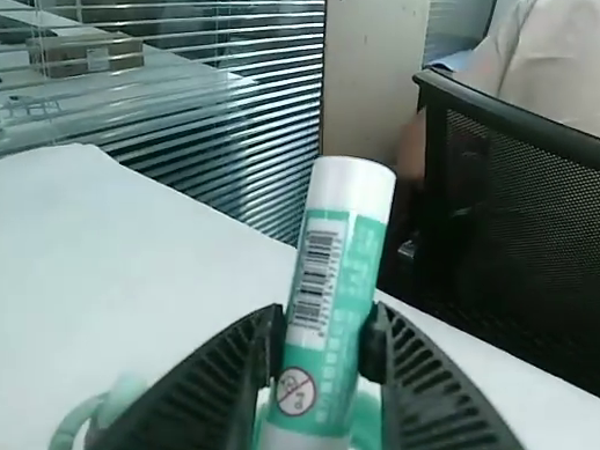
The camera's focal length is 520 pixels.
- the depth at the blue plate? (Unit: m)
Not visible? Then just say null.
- null
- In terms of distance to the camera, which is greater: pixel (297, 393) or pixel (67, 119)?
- Pixel (67, 119)
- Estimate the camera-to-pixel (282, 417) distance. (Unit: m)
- 0.134 metres
